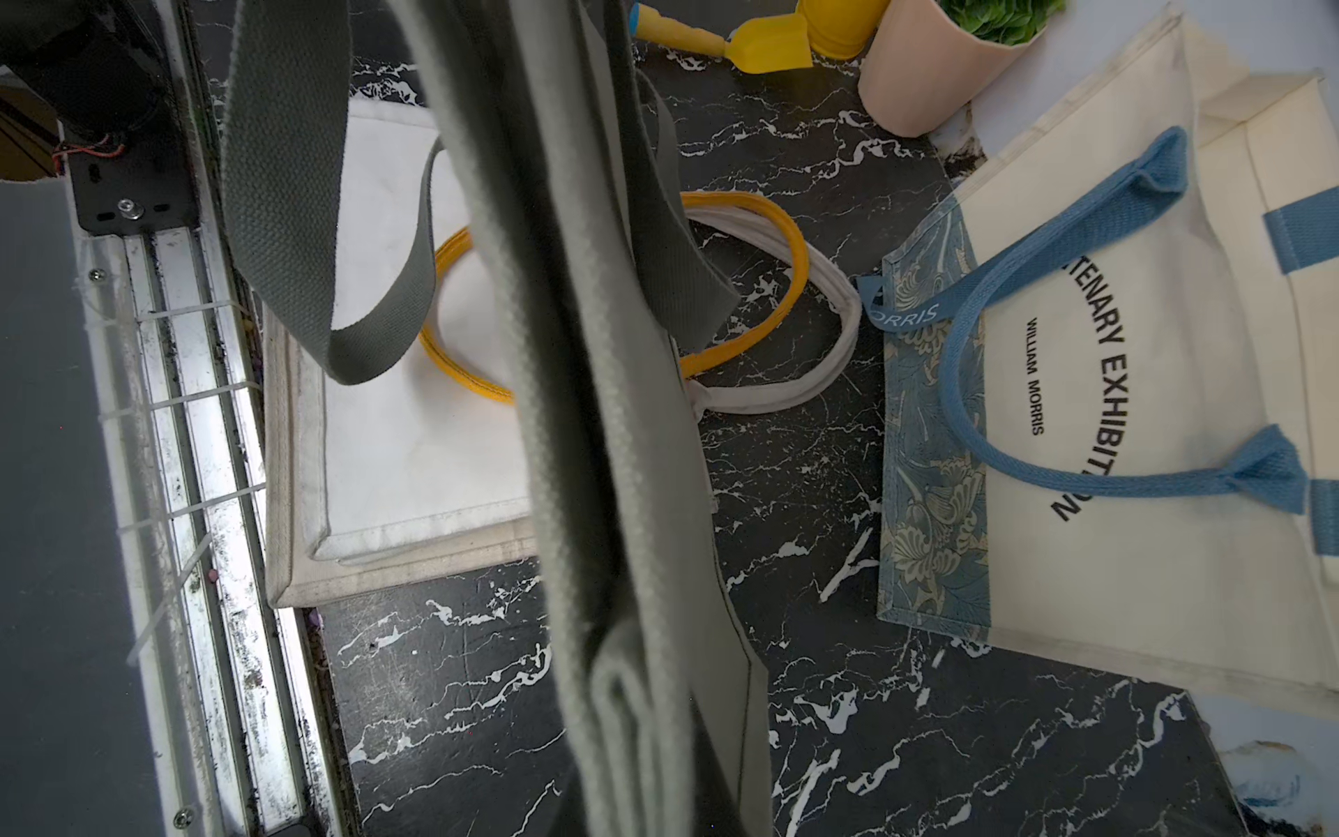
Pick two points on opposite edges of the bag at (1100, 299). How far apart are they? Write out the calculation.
Physical span ≈ 33.8 cm
Edge pixels: (1100, 71), (1100, 667)
Span in the image = 667 − 71 = 596 px
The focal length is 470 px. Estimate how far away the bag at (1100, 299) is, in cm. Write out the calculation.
Distance from the camera = focal length × physical span / span in the image = 470 × 33.8 / 596 = 26.7 cm
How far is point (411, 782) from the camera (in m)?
0.32
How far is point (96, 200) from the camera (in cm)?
34.7
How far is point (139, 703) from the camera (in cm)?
29.9
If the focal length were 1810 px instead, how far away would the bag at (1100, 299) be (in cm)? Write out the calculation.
Distance from the camera = focal length × physical span / span in the image = 1810 × 33.8 / 596 = 102.6 cm
